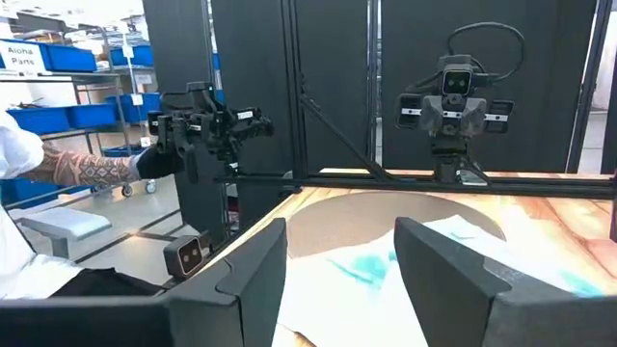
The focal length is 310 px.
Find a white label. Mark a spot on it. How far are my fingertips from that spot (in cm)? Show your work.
Where the fingertips would meet: pixel (341, 229), depth ~ 10.9 cm
White label: pixel (22, 57), depth ~ 225.8 cm
Ahead = object depth - fingertip depth = 225.8 - 10.9 = 214.9 cm
Right of the fingertips ~ -210.8 cm
Down from the fingertips ~ -88.2 cm
Total distance = sqrt(ahead**2 + right**2 + down**2) = sqrt(214.9**2 + (-210.8)**2 + (-88.2)**2) = 313.7 cm
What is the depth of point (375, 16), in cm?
138.0
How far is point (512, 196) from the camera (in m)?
0.67
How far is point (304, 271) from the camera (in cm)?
45.3
